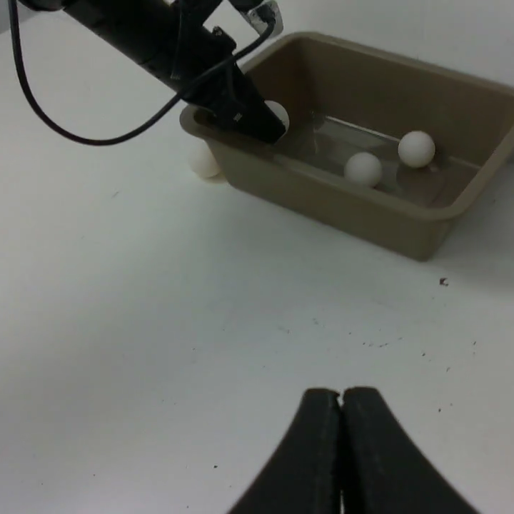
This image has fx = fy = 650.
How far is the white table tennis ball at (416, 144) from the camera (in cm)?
68.4
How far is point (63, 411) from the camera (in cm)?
51.9
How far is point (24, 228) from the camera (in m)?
0.668
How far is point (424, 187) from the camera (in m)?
0.698
